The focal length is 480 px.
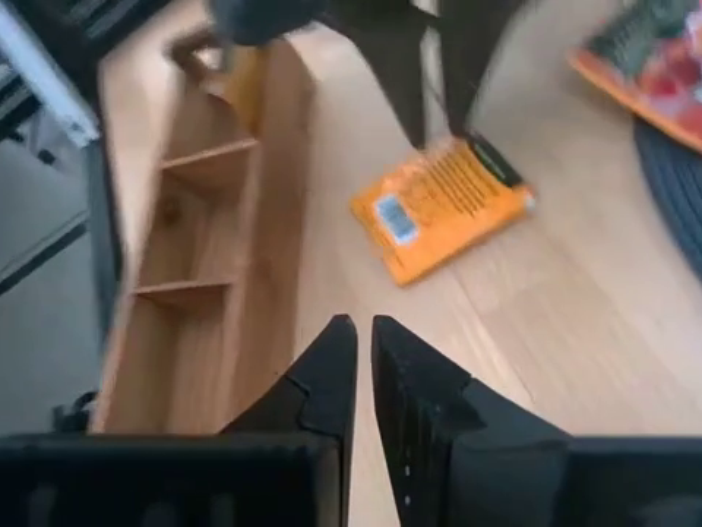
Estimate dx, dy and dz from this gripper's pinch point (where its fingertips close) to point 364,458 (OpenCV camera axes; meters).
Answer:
(0.002, 0.068, 0.102)

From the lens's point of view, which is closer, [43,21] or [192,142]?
[192,142]

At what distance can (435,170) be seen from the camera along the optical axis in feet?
0.820

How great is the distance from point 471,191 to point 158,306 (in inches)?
6.83

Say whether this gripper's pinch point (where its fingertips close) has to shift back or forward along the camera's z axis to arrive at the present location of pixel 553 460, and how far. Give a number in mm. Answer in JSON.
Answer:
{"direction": "back", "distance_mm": 68}

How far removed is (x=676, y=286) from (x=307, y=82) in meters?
0.227

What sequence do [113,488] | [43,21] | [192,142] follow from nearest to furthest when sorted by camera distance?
1. [113,488]
2. [192,142]
3. [43,21]

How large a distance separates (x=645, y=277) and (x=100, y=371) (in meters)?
0.296

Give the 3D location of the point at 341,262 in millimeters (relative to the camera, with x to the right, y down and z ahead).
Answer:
(-5, 0, 255)

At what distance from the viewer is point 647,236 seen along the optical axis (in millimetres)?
202

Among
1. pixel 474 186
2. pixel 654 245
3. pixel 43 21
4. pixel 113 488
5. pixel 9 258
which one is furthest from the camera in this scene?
pixel 9 258

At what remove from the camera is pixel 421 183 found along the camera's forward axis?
0.820 ft

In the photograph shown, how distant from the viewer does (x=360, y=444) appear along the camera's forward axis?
214 mm

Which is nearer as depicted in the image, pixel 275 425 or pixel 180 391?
pixel 275 425

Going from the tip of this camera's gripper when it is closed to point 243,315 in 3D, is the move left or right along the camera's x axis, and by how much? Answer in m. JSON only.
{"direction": "left", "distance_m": 0.052}

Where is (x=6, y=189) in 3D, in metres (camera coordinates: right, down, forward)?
(-1.571, -0.337, 2.067)

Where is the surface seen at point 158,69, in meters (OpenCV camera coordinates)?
(-0.169, -0.170, 0.406)

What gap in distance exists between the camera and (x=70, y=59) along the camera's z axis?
435 mm

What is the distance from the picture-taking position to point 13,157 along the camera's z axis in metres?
2.155

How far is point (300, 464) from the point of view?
3.4cm

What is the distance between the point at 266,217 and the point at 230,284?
42 mm

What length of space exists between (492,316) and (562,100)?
4.54 inches

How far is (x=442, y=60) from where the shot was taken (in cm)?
23.1

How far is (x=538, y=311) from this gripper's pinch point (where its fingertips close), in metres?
0.123

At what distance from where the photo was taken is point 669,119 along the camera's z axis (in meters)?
0.210

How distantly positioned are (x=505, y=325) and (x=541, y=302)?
18 mm

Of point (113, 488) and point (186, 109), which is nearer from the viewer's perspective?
point (113, 488)
